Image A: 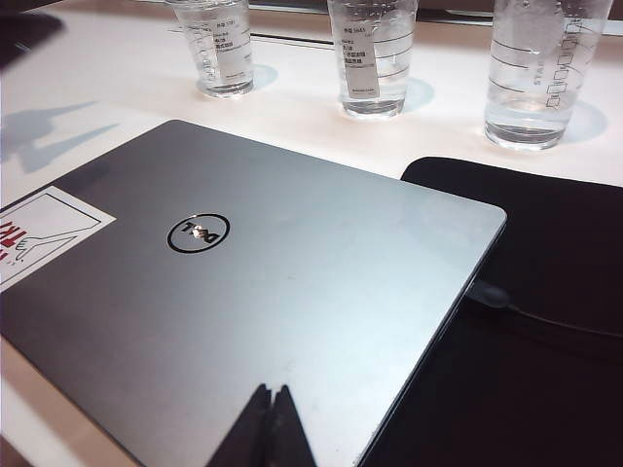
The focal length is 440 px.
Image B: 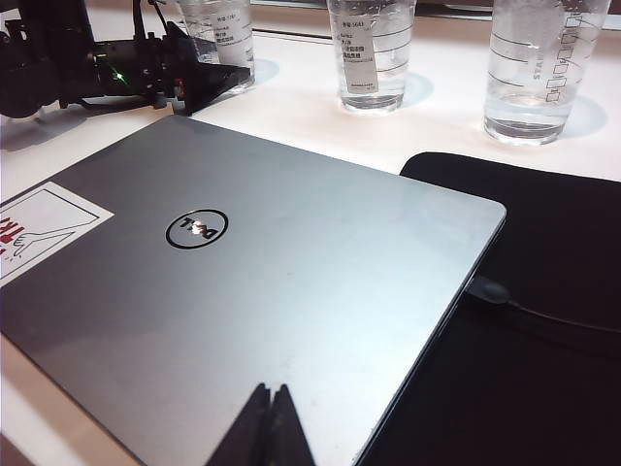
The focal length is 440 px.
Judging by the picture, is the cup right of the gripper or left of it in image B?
right
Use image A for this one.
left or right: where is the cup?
right
